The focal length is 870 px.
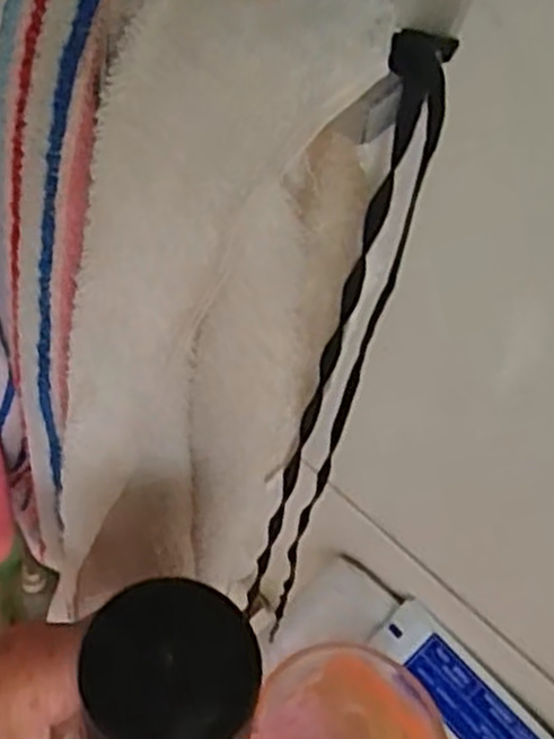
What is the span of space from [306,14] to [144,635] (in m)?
0.17

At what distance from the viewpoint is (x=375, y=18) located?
0.636ft

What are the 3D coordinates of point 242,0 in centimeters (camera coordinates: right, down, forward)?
(-0.8, -8.7, 19.8)

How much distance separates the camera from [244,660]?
24.1 centimetres

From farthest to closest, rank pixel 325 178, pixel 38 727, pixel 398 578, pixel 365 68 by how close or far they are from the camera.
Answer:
pixel 398 578, pixel 38 727, pixel 325 178, pixel 365 68

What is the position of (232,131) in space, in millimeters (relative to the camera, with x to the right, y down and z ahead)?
(-11, -57, 205)

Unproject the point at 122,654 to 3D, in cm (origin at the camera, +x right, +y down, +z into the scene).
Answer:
(-4.2, 7.6, 23.5)

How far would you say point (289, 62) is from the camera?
19.4 centimetres

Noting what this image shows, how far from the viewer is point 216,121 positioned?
0.21m

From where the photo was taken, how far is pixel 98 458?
12.38 inches

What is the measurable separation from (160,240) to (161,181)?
20 mm

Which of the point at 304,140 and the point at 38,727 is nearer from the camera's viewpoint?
the point at 304,140

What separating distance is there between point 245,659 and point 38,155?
0.16 metres

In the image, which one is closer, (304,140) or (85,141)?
(304,140)

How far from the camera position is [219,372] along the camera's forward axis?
284 millimetres

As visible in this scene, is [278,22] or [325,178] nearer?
[278,22]

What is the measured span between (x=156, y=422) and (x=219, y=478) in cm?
4.4

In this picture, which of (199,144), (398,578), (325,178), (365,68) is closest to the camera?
(365,68)

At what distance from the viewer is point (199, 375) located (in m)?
0.29

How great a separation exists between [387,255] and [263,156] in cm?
6.7

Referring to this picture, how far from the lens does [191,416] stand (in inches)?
12.11

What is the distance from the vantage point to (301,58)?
0.631 feet

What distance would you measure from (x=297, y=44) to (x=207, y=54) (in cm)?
2.3
